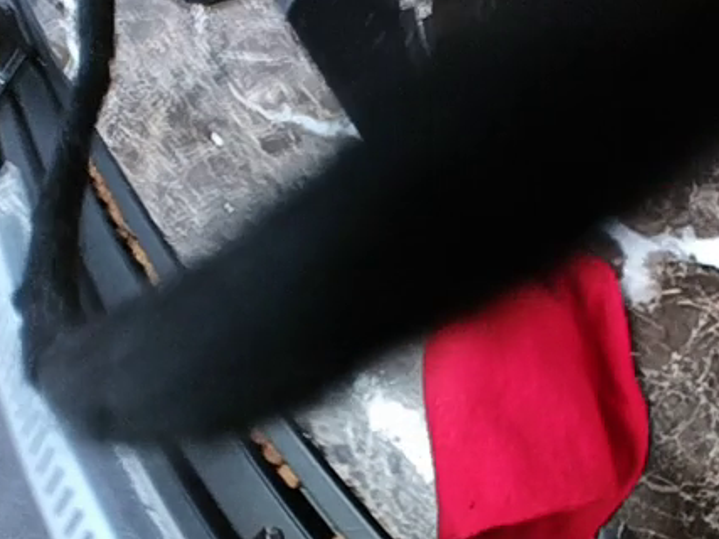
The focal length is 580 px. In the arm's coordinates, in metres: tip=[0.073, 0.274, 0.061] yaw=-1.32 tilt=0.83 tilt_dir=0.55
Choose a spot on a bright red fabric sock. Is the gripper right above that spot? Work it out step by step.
Bright red fabric sock: pixel (536, 406)
Going straight down, the gripper lands at: (485, 485)
Offset right in the image ≈ 0.008 m
Offset up in the image ≈ 0.014 m
Image right, in the arm's axes = (cos(yaw), sin(yaw)) = (cos(-1.32), sin(-1.32)) = (0.248, -0.969)
Image up, in the arm's axes = (-sin(yaw), cos(yaw)) = (0.969, 0.248)
Move = offset right * image right + offset up * image up = 0.008 * (0.248, -0.969) + 0.014 * (0.969, 0.248) = (0.016, -0.004) m
New position = tip + move = (0.073, 0.274) + (0.016, -0.004) = (0.089, 0.270) m
Distance to move = sqrt(0.016^2 + (-0.004)^2) = 0.016 m
Lined up (within 0.02 m)? 0.016 < 0.02, so yes
